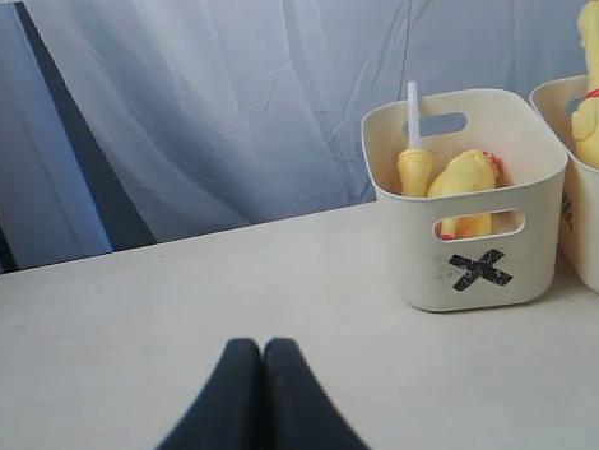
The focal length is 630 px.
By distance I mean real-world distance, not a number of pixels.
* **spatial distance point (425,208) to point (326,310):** 17.7 centimeters
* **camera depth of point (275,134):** 97.9 centimeters
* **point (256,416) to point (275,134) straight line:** 90.5 centimeters
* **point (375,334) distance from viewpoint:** 64.7 centimeters
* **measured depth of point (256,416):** 9.1 centimeters
